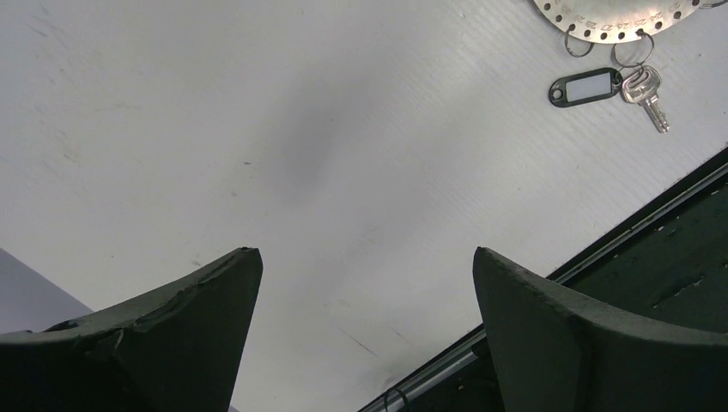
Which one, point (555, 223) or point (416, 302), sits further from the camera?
point (416, 302)

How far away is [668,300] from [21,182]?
0.646 m

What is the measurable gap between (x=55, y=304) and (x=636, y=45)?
2.099 ft

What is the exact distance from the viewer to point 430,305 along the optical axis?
0.372m

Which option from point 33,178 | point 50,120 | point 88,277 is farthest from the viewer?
point 88,277

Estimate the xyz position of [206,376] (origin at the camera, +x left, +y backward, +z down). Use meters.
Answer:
(0.044, -0.101, 0.046)

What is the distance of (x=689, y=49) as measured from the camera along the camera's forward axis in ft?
0.815

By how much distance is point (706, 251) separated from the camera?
0.305 m

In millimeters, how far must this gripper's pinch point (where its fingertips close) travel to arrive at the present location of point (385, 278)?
224

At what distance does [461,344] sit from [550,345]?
32.6 cm

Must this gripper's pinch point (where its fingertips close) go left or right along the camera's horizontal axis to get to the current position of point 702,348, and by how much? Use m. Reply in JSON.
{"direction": "right", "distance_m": 0.044}

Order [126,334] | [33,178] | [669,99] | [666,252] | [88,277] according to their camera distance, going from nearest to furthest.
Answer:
[126,334]
[669,99]
[666,252]
[33,178]
[88,277]

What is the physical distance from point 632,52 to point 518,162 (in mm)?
104

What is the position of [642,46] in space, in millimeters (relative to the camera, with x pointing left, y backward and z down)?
(-188, -252, -112)

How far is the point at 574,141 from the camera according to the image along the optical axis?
11.24 inches

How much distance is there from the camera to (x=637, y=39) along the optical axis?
9.80 inches

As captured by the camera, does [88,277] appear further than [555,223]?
Yes

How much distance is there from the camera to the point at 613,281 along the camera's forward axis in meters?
0.329

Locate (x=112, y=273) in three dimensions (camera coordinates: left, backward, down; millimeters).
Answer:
(295, -424, 73)

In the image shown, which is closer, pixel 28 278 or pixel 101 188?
pixel 101 188

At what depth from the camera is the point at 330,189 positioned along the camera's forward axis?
33.5 centimetres

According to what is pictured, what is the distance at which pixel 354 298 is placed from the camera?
0.383 m

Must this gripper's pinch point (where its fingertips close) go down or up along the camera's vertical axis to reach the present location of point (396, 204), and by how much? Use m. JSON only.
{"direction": "up", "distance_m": 0.023}

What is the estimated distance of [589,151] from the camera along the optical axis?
0.287m

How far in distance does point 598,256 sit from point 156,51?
41.5 centimetres

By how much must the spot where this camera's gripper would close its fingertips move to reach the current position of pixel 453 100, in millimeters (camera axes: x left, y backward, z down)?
(-67, -138, -102)

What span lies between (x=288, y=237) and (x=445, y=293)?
0.162 metres
